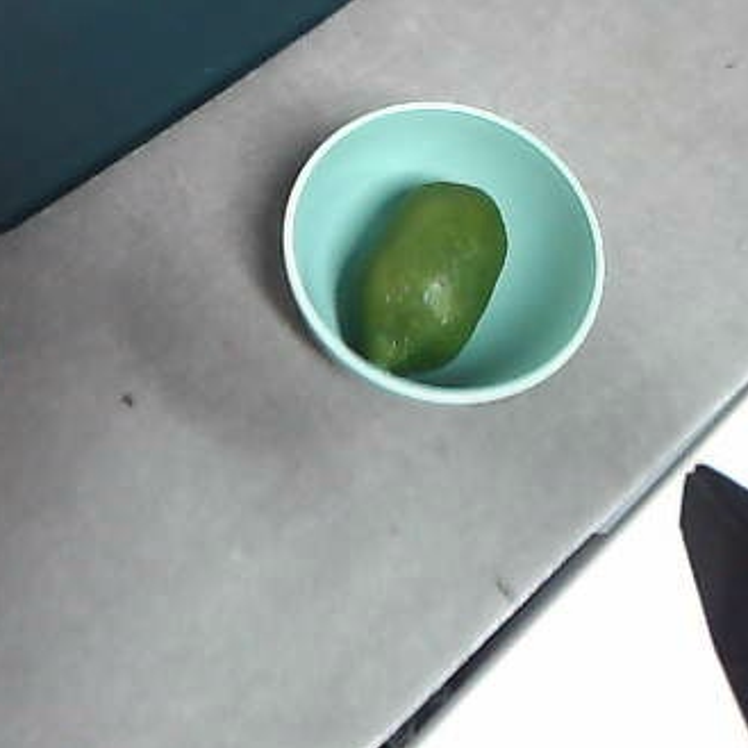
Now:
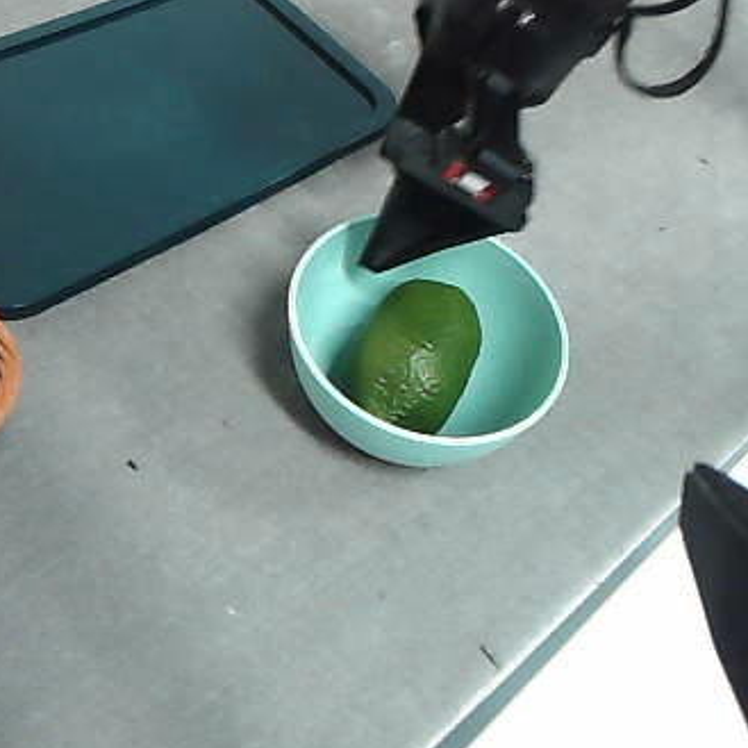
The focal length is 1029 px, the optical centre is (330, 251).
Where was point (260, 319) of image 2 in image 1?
[262, 217]
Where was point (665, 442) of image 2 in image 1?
[710, 336]
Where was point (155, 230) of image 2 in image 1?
[140, 114]
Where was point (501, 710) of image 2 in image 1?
[514, 642]
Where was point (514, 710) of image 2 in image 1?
[528, 641]
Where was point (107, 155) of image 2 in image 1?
[81, 17]
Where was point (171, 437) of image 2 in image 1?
[168, 366]
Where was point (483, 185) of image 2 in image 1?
moved
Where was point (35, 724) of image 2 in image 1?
[43, 684]
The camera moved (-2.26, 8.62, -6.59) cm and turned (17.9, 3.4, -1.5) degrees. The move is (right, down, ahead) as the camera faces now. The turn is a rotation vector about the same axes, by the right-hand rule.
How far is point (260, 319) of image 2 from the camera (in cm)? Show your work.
In image 1: (262, 217)
Lens distortion: small
Corrected for the turn = (262, 217) rotated by (-17.9, -3.4, 1.5) degrees = (193, 544)
Disparity in y = 544 - 319 = 225 px
Pixels from centre = 544 - 251 = 293 px
Depth = (focal length × move down - pixels from centre × move ahead) / disparity = (1029 × 8.62 - 293 × (-6.59)) / 225 = (8869.98 - (-1930.87)) / 225 = 10800.85 / 225 = 48.0 cm
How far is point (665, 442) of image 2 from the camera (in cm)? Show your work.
In image 1: (710, 336)
Lens distortion: small
Corrected for the turn = (710, 336) rotated by (-17.9, -3.4, 1.5) degrees = (662, 684)
Disparity in y = 684 - 442 = 242 px
Pixels from centre = 684 - 251 = 433 px
Depth = (focal length × move down - pixels from centre × move ahead) / disparity = (1029 × 8.62 - 433 × (-6.59)) / 242 = (8869.98 - (-2853.47)) / 242 = 11723.45 / 242 = 48.4 cm
